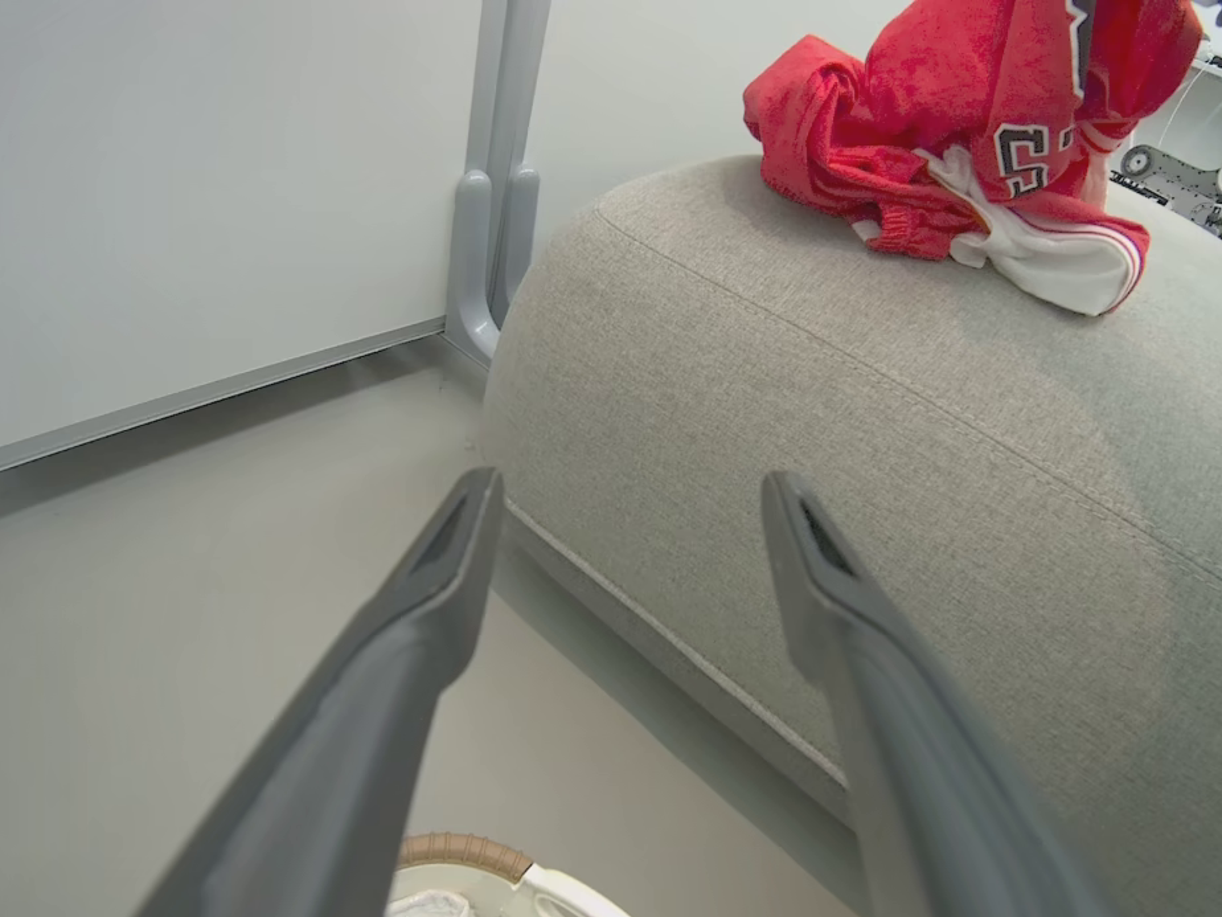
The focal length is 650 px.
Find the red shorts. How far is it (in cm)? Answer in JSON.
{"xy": [824, 121], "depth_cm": 32.5}
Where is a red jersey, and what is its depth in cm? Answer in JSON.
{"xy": [1022, 80], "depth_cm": 28.7}
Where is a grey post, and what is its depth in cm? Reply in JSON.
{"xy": [493, 199], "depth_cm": 67.8}
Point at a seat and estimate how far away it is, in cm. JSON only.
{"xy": [956, 529], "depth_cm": 29.5}
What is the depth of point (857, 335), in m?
0.325
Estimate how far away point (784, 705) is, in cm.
38.5
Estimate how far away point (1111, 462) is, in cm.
28.5
